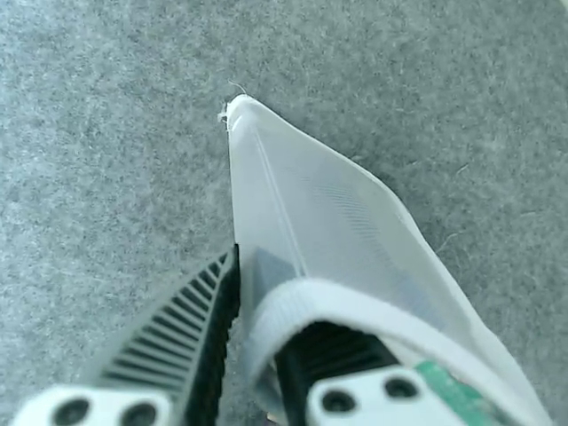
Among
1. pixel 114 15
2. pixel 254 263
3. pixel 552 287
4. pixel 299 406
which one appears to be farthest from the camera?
pixel 552 287

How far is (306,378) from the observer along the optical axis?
0.085 metres

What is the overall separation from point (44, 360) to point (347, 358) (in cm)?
23.2

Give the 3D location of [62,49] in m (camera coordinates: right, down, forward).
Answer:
(-0.131, -0.099, 0.238)

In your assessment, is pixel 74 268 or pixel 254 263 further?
pixel 74 268

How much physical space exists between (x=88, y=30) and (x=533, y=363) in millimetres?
393

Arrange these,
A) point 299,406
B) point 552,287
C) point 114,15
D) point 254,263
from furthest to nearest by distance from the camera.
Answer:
point 552,287 → point 114,15 → point 254,263 → point 299,406

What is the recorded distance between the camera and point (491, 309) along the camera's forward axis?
304mm

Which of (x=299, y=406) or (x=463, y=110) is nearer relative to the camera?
(x=299, y=406)

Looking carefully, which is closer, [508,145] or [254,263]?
[254,263]

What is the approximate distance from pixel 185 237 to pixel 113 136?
0.249ft

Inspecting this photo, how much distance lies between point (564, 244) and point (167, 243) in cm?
29.9

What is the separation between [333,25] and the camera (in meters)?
0.271

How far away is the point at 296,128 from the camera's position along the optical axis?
0.269 meters

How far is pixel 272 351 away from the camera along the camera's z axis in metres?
0.098

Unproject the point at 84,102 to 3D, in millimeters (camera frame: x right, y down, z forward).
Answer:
(-120, -68, 242)

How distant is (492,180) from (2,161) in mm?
324

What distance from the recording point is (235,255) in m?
0.138

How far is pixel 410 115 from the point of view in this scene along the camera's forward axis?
0.931ft

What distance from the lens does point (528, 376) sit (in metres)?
0.313

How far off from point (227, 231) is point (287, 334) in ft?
0.570

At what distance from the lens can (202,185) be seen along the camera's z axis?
0.853ft

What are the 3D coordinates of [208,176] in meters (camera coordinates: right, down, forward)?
(-0.049, -0.026, 0.260)
